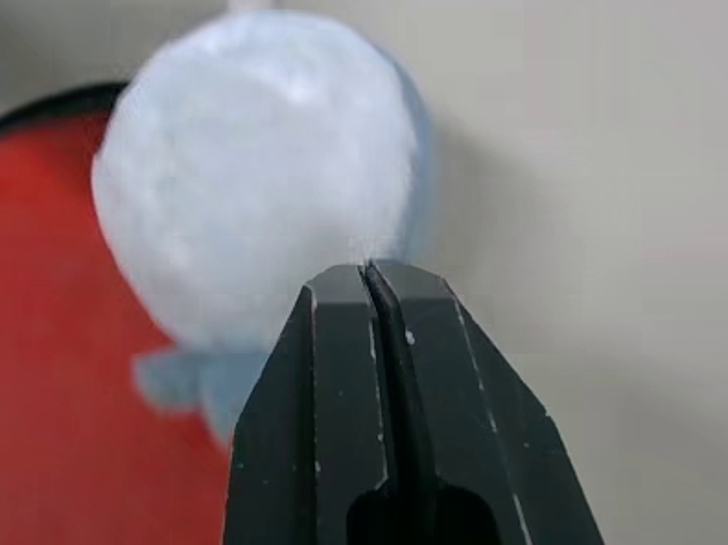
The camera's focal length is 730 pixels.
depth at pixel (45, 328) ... 18.3 cm
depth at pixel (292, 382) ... 7.2 cm
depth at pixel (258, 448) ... 6.6 cm
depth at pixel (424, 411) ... 6.8 cm
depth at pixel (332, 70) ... 13.0 cm
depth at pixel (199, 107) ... 13.3 cm
